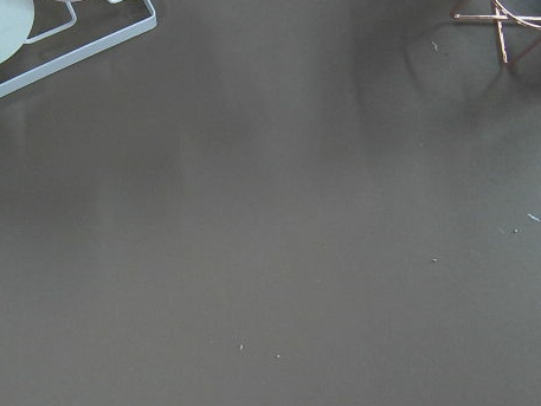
What distance separates the spot at <133, 75> from the camera in centimeters? Tell me briefly. Somewhere near 42.3 centimetres.
Determine the distance from the spot at <276, 32> to the spot at <276, 225>. Use centimeters. Tell me briefly. ~15.8 centimetres
From the camera's point of view, is the spot at <276, 225> more than 100 centimetres away? Return a boolean. false
